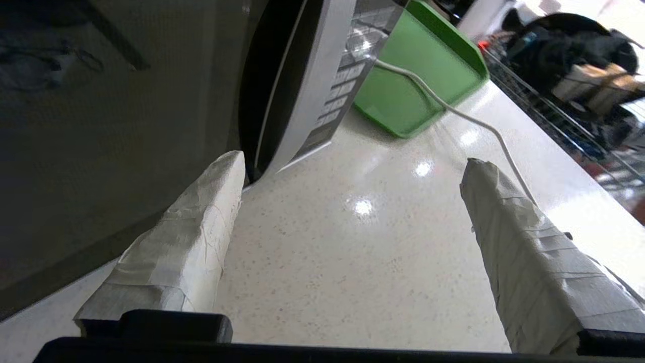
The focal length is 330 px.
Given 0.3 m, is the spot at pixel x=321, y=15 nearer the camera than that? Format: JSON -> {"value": true}
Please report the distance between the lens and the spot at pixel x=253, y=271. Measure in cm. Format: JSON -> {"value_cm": 30.6}
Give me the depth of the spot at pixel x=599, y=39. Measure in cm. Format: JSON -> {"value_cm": 99.3}
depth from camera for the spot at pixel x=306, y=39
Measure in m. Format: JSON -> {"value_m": 0.172}
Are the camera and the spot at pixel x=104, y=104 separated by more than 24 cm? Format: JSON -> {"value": false}
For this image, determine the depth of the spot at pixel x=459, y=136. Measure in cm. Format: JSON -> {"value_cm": 54.4}
